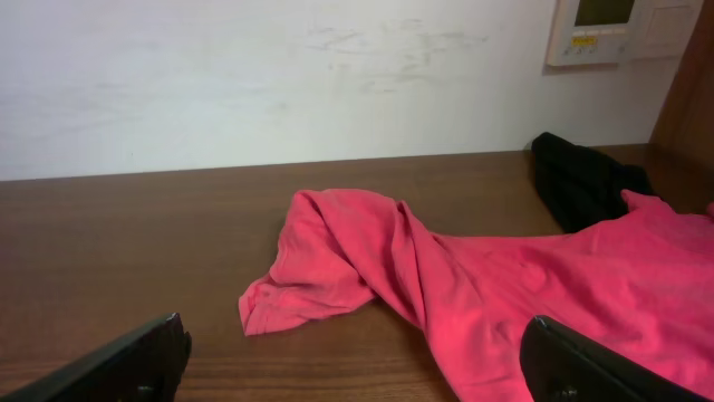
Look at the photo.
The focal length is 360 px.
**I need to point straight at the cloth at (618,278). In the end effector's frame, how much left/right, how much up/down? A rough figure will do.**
Right by 22 cm, down by 11 cm.

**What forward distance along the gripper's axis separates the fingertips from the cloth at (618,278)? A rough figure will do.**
About 18 cm.

